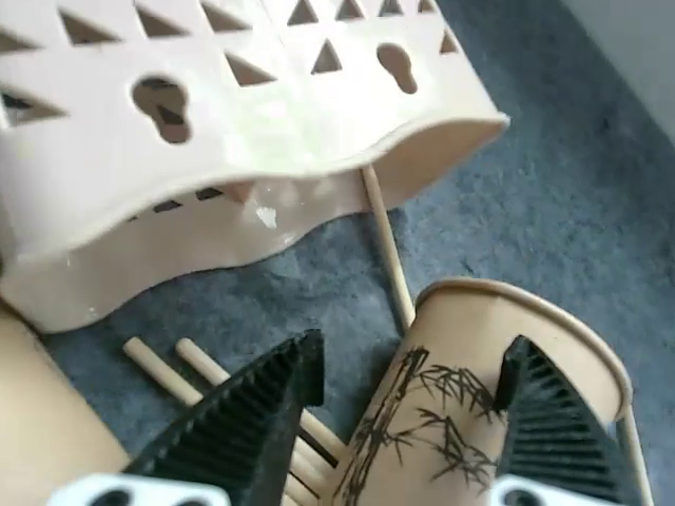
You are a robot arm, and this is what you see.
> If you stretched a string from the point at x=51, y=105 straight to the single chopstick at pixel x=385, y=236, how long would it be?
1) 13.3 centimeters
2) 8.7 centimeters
1
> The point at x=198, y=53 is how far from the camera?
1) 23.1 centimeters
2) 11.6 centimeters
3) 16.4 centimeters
2
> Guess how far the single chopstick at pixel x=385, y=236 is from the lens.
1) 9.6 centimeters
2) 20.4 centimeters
2
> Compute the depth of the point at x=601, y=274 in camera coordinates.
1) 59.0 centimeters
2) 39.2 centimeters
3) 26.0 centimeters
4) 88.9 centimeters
3
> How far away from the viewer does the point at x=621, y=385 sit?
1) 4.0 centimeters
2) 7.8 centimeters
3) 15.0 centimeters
3
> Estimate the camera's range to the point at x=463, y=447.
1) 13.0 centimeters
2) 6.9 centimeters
1
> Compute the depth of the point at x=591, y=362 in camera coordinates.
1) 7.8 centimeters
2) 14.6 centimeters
2
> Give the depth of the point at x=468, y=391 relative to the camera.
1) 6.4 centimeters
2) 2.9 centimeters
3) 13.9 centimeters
3
